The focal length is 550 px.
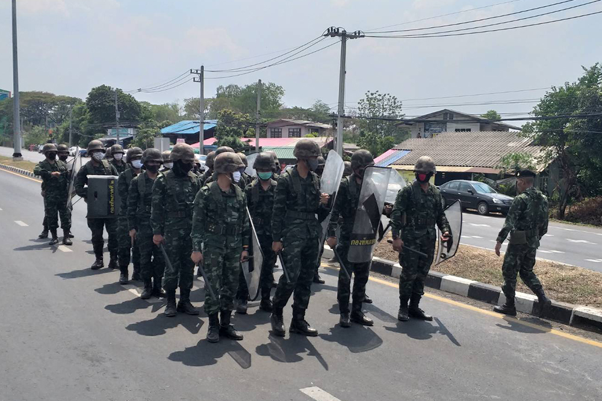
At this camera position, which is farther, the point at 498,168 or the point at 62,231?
the point at 498,168

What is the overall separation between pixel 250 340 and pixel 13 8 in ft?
124

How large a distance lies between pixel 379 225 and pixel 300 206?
1.38 metres

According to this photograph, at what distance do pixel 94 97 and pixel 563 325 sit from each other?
240 ft

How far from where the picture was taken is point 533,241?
20.4 feet

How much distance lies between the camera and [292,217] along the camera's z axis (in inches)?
206

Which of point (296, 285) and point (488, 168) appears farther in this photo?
point (488, 168)

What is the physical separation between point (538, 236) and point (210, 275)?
3778 millimetres

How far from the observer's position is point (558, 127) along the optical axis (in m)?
23.0

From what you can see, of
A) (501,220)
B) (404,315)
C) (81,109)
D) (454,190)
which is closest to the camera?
(404,315)

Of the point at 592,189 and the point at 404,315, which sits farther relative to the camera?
the point at 592,189

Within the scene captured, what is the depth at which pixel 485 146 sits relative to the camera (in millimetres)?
32906

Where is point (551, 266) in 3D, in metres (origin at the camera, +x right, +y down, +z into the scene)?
(3.58, 0.95, 7.81)

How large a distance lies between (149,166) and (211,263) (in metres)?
2.26

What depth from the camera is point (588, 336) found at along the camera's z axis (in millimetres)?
5527

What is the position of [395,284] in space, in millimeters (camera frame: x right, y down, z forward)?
(1315, 1177, 7613)

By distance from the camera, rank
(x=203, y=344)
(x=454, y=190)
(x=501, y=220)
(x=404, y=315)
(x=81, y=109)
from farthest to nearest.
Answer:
(x=81, y=109) > (x=454, y=190) > (x=501, y=220) > (x=404, y=315) > (x=203, y=344)

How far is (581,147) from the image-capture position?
21.8 m

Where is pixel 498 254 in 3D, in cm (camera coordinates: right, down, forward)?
(233, 63, 645)

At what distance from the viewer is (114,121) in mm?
69250

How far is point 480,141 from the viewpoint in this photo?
1357 inches

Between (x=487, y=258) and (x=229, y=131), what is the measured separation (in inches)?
1700

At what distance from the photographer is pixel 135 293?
22.2 feet
